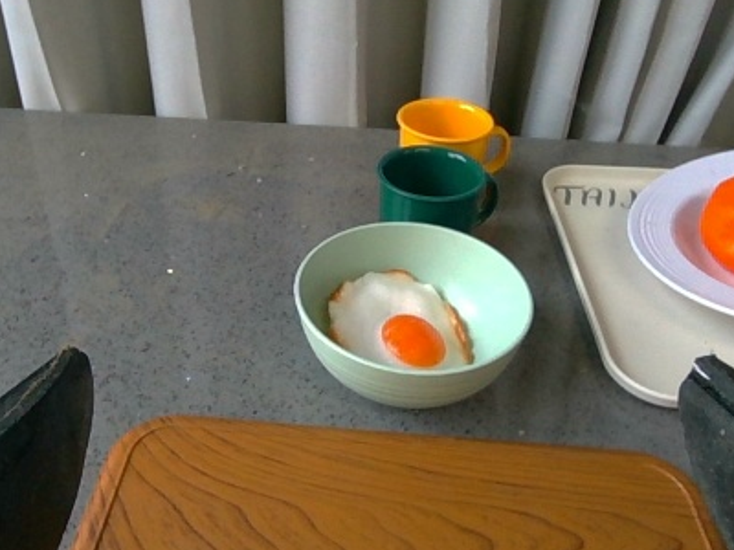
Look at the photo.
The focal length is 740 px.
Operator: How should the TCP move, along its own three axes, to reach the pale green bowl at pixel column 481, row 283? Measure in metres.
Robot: Right 0.092 metres / down 0.182 metres / forward 0.284 metres
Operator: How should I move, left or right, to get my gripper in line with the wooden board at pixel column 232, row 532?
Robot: Left
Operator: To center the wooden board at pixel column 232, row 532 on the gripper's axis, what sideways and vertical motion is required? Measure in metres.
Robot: Left 0.045 metres / down 0.212 metres
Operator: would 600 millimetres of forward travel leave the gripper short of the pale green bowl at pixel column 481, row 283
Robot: No
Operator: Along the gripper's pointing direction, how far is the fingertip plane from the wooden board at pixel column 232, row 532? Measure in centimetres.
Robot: Roughly 13.4 centimetres
